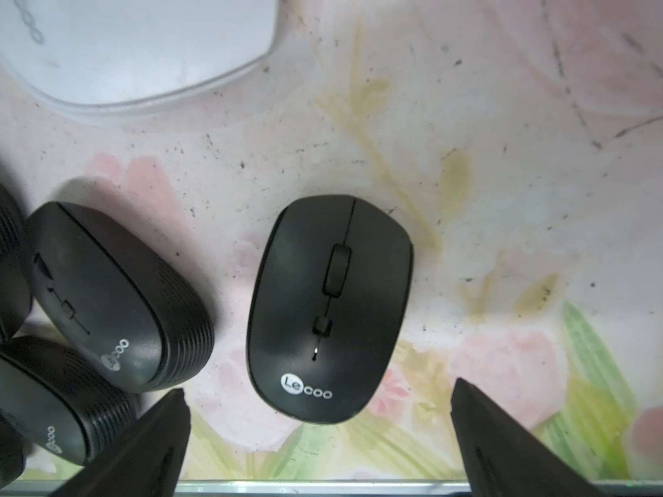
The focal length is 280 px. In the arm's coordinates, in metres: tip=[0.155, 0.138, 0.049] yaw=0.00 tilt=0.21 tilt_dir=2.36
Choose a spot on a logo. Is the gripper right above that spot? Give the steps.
Logo: at (293, 385)
Going straight down, the gripper lands at: (325, 368)
Error right in the picture ≈ -0.013 m
Error up in the picture ≈ -0.010 m
Picture right, in the arm's axes = (cos(yaw), sin(yaw)) = (cos(0.00), sin(0.00)) = (1.000, 0.000)
Picture up, in the arm's axes = (-sin(yaw), cos(yaw)) = (0.000, 1.000)
Move = error right × picture right + error up × picture up = -0.013 × (1.000, 0.000) + (-0.010) × (0.000, 1.000) = (-0.013, -0.010) m
New position = tip + move = (0.155, 0.138) + (-0.013, -0.010) = (0.142, 0.128) m
Distance to move = √((-0.013)² + (-0.010)²) = 0.016 m
Lined up (within 0.02 m)? 0.016 < 0.02, so yes
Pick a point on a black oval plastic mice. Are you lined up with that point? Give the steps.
Black oval plastic mice: at (337, 261)
Going straight down, the gripper lands at: (325, 368)
Error right in the picture ≈ 0.003 m
Error up in the picture ≈ 0.040 m
Picture right, in the arm's axes = (cos(yaw), sin(yaw)) = (cos(0.00), sin(0.00)) = (1.000, 0.000)
Picture up, in the arm's axes = (-sin(yaw), cos(yaw)) = (0.000, 1.000)
Move = error right × picture right + error up × picture up = 0.003 × (1.000, 0.000) + 0.040 × (0.000, 1.000) = (0.003, 0.040) m
New position = tip + move = (0.155, 0.138) + (0.003, 0.040) = (0.158, 0.178) m
Distance to move = √(0.003² + 0.040²) = 0.040 m
Lined up (within 0.02 m)? 0.040 ≥ 0.02, so no
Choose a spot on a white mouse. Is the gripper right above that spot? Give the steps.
White mouse: at (108, 59)
Going straight down, the gripper lands at: (325, 368)
Error right in the picture ≈ -0.064 m
Error up in the picture ≈ 0.099 m
Picture right, in the arm's axes = (cos(yaw), sin(yaw)) = (cos(0.00), sin(0.00)) = (1.000, 0.000)
Picture up, in the arm's axes = (-sin(yaw), cos(yaw)) = (0.000, 1.000)
Move = error right × picture right + error up × picture up = -0.064 × (1.000, 0.000) + 0.099 × (0.000, 1.000) = (-0.064, 0.099) m
New position = tip + move = (0.155, 0.138) + (-0.064, 0.099) = (0.091, 0.237) m
Distance to move = √((-0.064)² + 0.099²) = 0.118 m
Lined up (within 0.02 m)? 0.118 ≥ 0.02, so no
